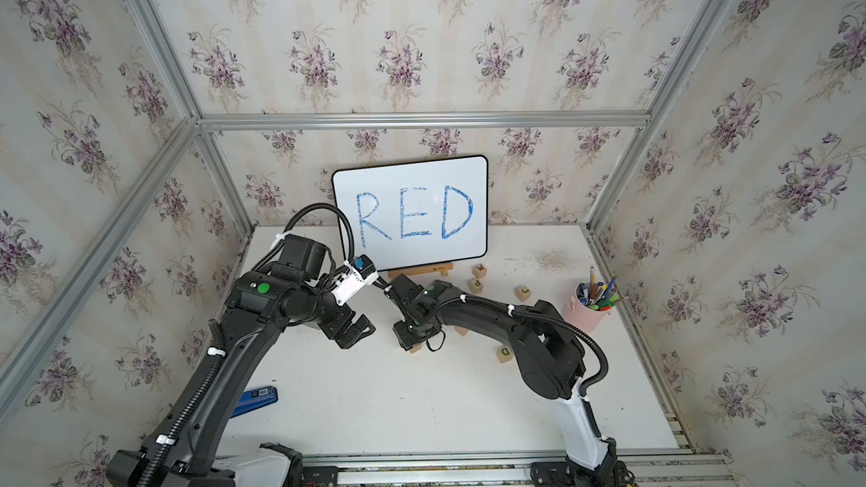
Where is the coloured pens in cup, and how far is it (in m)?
(596, 296), 0.928 m
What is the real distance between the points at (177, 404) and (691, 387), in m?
1.052
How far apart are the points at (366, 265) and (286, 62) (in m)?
0.587
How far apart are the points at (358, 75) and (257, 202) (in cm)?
53.4
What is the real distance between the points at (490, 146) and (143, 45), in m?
0.860
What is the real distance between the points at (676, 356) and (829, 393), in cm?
32.6
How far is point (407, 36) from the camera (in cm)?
84.5
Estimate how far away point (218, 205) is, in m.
1.092
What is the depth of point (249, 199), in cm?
116.8
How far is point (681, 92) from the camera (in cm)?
89.5
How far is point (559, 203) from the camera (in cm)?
122.1
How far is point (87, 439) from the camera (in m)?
0.651
